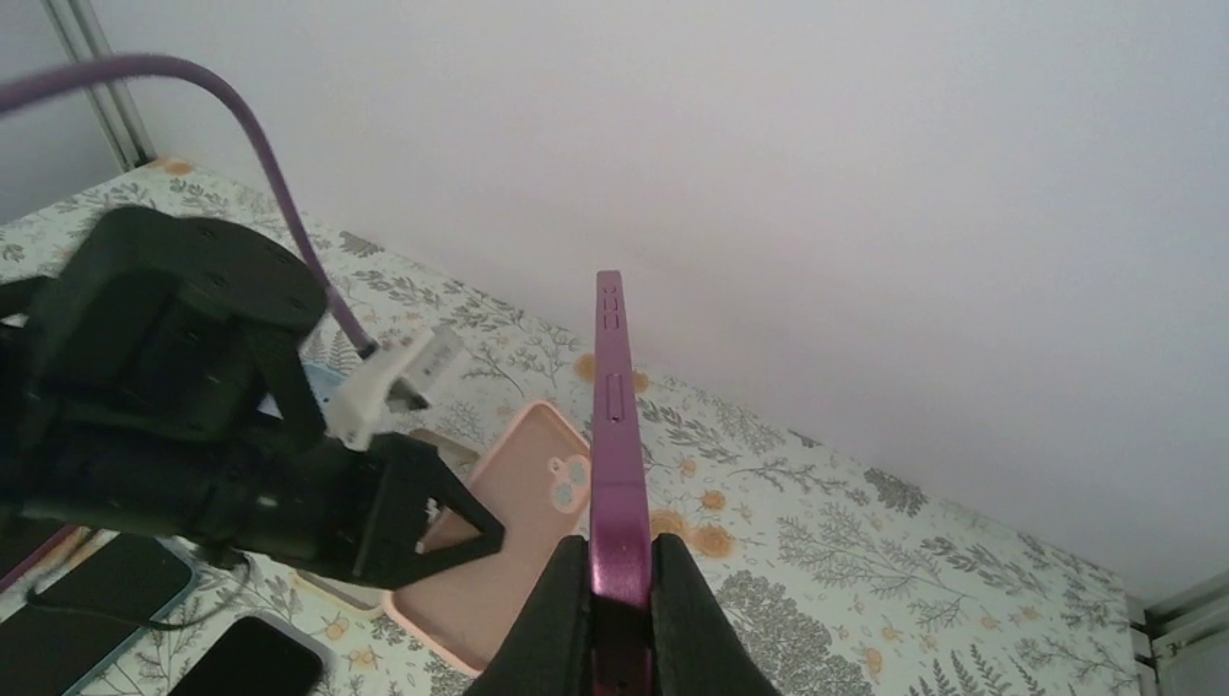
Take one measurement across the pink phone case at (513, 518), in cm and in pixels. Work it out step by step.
True size ~ 14.8 cm
Opposite edges: (426, 643), (575, 431)
Size in pixels = sqrt((575 - 426)**2 + (643 - 431)**2) = 259 px
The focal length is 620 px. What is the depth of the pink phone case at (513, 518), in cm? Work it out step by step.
Depth = focal length * true size / size in pixels = 620 * 14.8 / 259 = 35.4 cm
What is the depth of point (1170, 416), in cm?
43.1
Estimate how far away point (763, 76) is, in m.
0.407
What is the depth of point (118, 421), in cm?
20.7
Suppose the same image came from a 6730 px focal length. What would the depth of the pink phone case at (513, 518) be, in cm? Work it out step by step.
Depth = focal length * true size / size in pixels = 6730 * 14.8 / 259 = 384.6 cm
